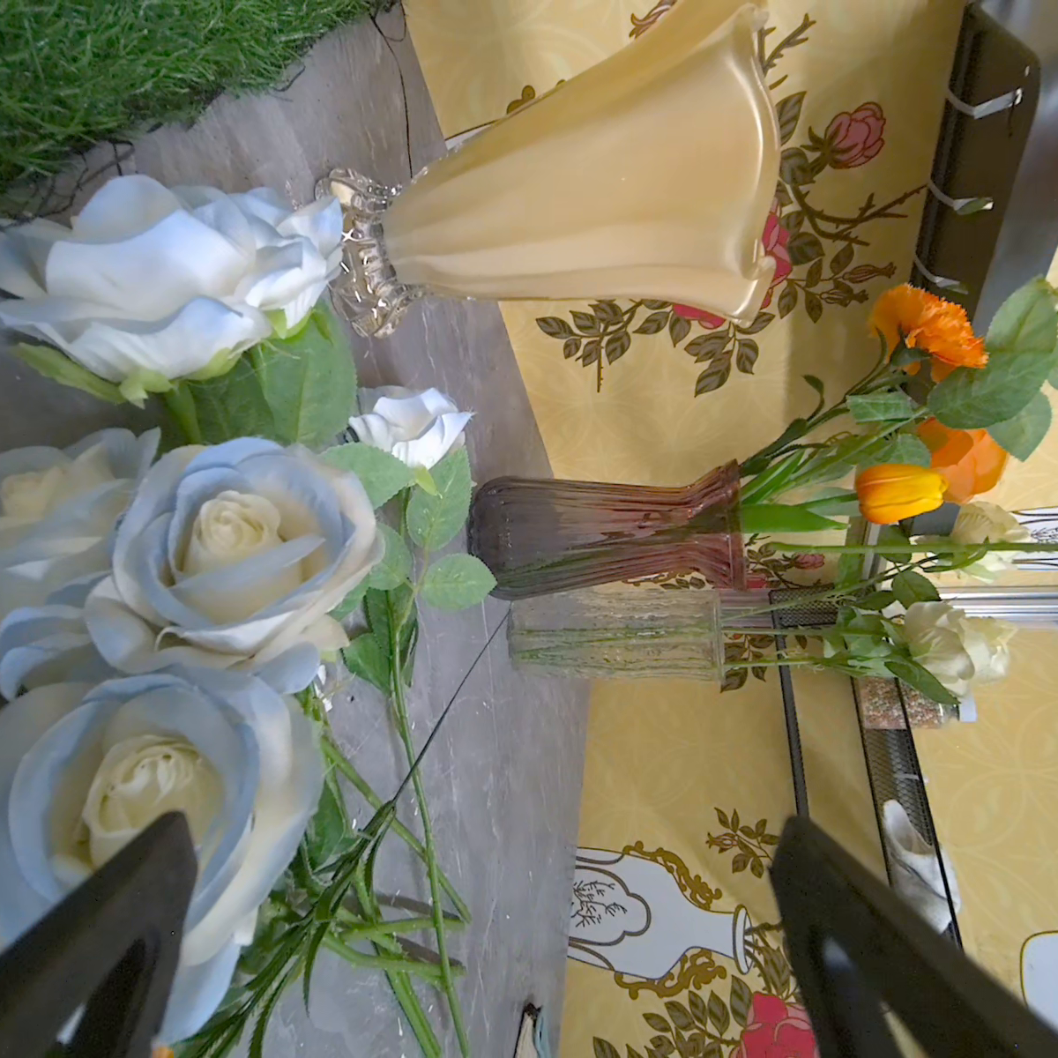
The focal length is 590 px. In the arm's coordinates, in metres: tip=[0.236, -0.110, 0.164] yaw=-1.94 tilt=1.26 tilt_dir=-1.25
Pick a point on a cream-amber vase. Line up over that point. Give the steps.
Cream-amber vase: at (607, 192)
Where the gripper would land: (58, 786)
Error right in the picture ≈ 0.151 m
Error up in the picture ≈ 0.216 m
Picture right, in the arm's axes = (cos(yaw), sin(yaw)) = (cos(-1.94), sin(-1.94)) = (-0.361, -0.933)
Picture up, in the arm's axes = (-sin(yaw), cos(yaw)) = (0.933, -0.361)
Move = error right × picture right + error up × picture up = 0.151 × (-0.361, -0.933) + 0.216 × (0.933, -0.361) = (0.147, -0.219) m
Goal = tip + move = (0.236, -0.110) + (0.147, -0.219) = (0.383, -0.329) m
Length of the move = √(0.147² + (-0.219)²) = 0.264 m
Lined up to begin with (within 0.02 m)? 0.264 ≥ 0.02, so no
